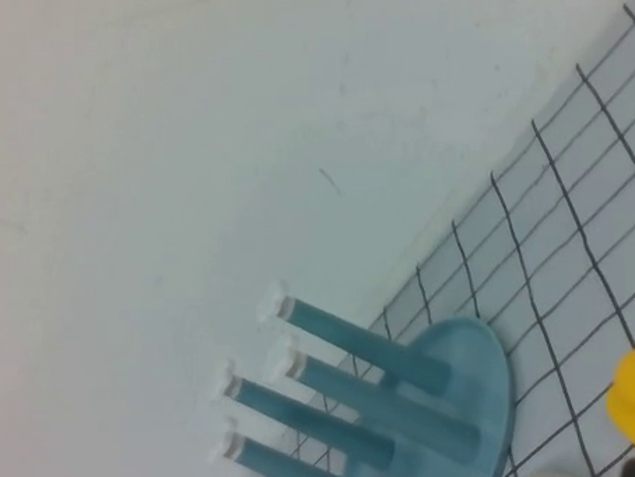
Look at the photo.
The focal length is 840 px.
<question>what is distance of the stand at (474, 374) to the camera
Give it in cm.</question>
<answer>around 48 centimetres</answer>
<question>Distance, the stand at (474, 374) to point (241, 196) (cm)?</question>
<answer>around 21 centimetres</answer>
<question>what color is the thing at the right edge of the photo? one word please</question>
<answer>yellow</answer>
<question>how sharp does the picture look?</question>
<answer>a bit soft and blurry</answer>
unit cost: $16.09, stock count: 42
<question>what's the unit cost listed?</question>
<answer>$16.09</answer>
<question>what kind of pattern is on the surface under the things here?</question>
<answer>it's a white surface with a grid of dark lines.</answer>
